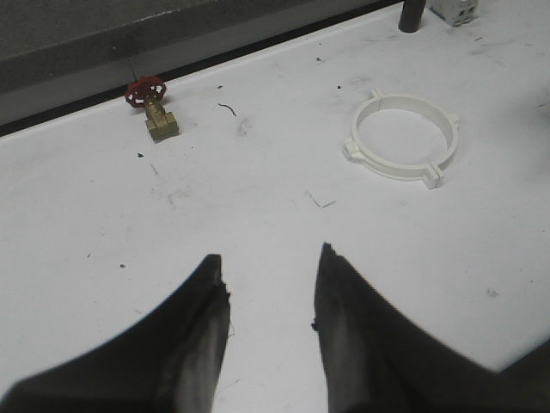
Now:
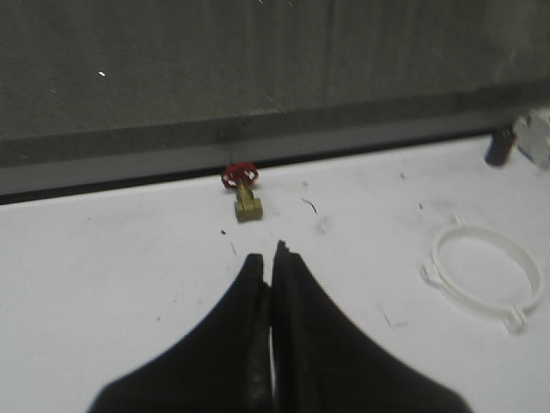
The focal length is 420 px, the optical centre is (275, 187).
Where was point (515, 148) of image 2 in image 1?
[427, 9]
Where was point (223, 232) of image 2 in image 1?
[140, 155]
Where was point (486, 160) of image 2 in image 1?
[400, 27]
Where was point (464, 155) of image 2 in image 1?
[377, 25]
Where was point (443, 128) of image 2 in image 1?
[353, 0]
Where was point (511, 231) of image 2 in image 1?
[427, 93]
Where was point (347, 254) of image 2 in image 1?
[271, 150]
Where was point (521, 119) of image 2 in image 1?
out of view
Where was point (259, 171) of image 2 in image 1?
[166, 83]
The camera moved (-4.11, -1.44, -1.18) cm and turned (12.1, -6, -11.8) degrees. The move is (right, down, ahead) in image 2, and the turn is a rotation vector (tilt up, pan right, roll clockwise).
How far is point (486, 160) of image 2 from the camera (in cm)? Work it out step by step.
Same point in image 1: (400, 27)
Lens distortion: small
With the camera's turn undone = (400, 27) rotated by (-12.1, 6, 11.8) degrees = (463, 150)
Parallax in x = 463 - 486 = -23 px
Pixels from centre = 463 - 275 = 188 px
Depth = (focal length * move right - pixels from centre * move ahead) / parallax = (420 * (-4.11) - 188 * (-1.18)) / (-23) = (-1726.2 - (-221.84)) / (-23) = -1504.36 / (-23) = 65.4 cm
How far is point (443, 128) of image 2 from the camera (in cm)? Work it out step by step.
Same point in image 1: (353, 0)
Lens distortion: small
With the camera's turn undone = (353, 0) rotated by (-12.1, 6, 11.8) degrees = (420, 117)
Parallax in x = 420 - 443 = -23 px
Pixels from centre = 420 - 275 = 145 px
Depth = (focal length * move right - pixels from centre * move ahead) / parallax = (420 * (-4.11) - 145 * (-1.18)) / (-23) = (-1726.2 - (-171.1)) / (-23) = -1555.1 / (-23) = 67.6 cm
